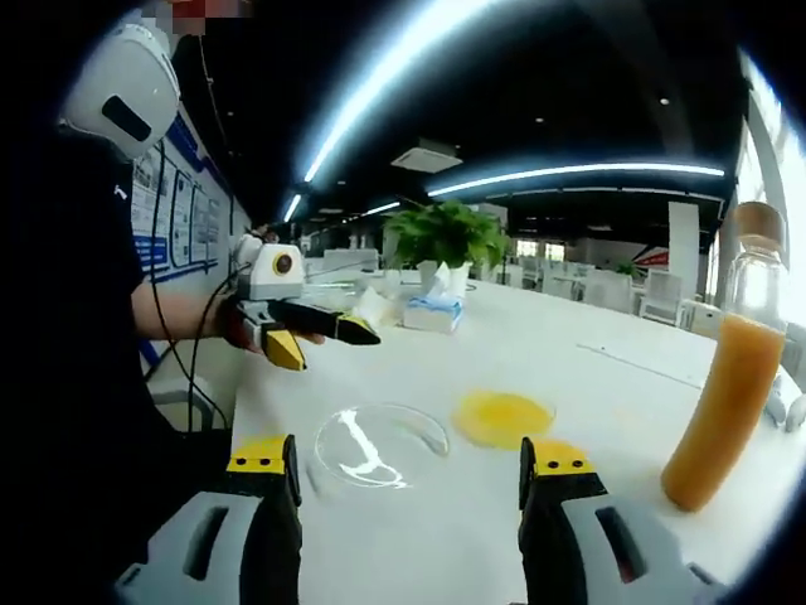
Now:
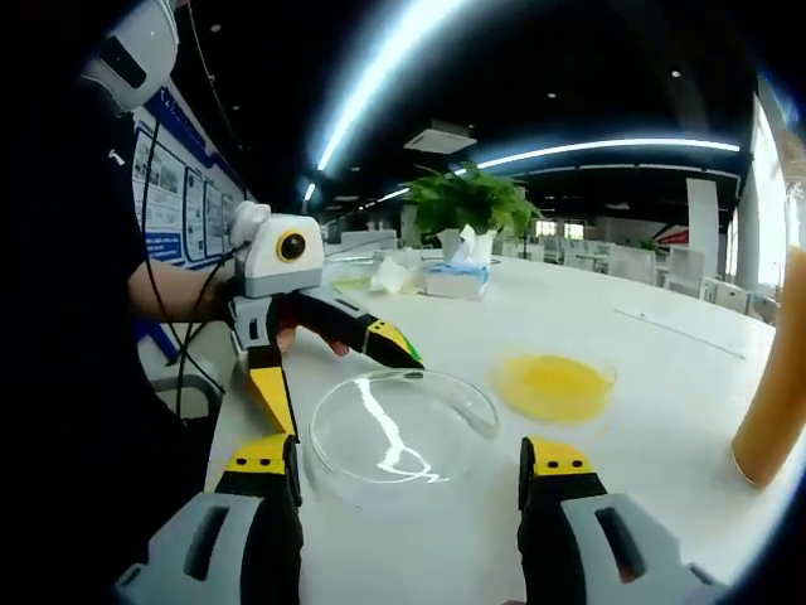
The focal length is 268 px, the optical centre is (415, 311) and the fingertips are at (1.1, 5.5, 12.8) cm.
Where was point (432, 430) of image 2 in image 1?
[400, 451]
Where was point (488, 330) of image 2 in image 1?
[454, 366]
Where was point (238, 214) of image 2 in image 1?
[243, 243]
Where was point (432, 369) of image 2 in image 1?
[401, 404]
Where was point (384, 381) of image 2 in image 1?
[364, 410]
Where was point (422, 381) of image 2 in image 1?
[393, 413]
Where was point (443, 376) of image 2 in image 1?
[410, 410]
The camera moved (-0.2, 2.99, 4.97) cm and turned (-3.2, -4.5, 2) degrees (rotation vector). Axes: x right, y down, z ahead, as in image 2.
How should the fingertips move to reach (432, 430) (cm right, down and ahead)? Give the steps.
Same point in image 1: (400, 451)
Lens distortion: small
Corrected for the turn = (400, 451) rotated by (3.2, 4.5, -2) degrees = (426, 432)
Disparity in x = 426 - 432 = -6 px, too small to triangulate
Estimated depth ≈ 14.7 cm
Right of the camera ≈ 1.0 cm
Down from the camera ≈ 7.0 cm
Offset = (right, down, depth) - fingertips = (1.0, 7.0, 14.7) - (1.1, 5.5, 12.8) = (-0.1, 1.5, 1.9) cm
Would closing now pinch that exact spot? no
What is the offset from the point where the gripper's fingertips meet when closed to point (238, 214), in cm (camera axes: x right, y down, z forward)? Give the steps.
Same point in image 1: (243, 243)
Lens distortion: too large to triangulate
Estimated depth ≈ 17.7 cm
Right of the camera ≈ -14.8 cm
Down from the camera ≈ -8.1 cm
Offset = (right, down, depth) - fingertips = (-14.8, -8.1, 17.7) - (1.1, 5.5, 12.8) = (-15.9, -13.6, 4.9) cm
Would closing now pinch that exact spot? no
